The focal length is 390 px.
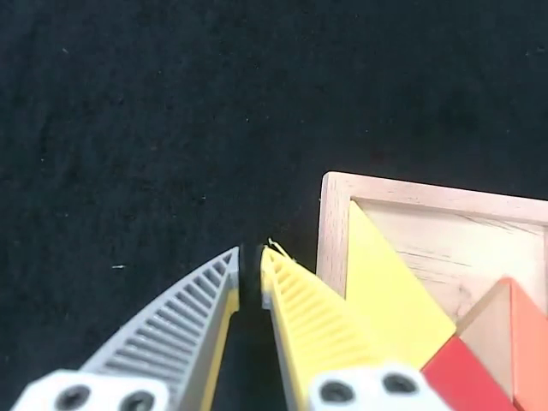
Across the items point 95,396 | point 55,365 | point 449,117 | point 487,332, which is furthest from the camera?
point 449,117

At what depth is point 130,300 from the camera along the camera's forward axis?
15.0cm

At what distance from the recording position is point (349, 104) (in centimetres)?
18.4

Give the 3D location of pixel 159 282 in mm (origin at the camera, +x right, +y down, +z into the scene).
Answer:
(-41, 32, 153)

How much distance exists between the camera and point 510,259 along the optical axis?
181 mm

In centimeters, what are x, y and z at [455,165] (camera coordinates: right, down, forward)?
(9.1, -1.7, 18.8)

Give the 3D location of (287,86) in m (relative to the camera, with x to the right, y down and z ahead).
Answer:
(0.010, -0.053, 0.180)

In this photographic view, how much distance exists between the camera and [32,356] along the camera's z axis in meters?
0.140

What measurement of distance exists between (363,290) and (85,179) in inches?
4.81

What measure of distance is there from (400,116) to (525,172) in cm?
7.0

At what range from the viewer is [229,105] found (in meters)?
0.173

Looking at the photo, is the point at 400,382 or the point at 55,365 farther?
the point at 55,365

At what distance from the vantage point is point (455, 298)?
0.172 metres

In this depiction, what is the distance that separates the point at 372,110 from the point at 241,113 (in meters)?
0.063

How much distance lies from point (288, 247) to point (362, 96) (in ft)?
0.267

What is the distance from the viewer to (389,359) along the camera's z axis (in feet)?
0.272

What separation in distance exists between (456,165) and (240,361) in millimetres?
134

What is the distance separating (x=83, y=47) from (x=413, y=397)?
0.568ft

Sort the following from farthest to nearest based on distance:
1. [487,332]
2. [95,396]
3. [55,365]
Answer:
[487,332], [55,365], [95,396]

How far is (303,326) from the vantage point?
9.7cm

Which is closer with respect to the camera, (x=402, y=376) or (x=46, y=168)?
(x=402, y=376)

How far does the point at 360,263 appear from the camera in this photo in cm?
16.6
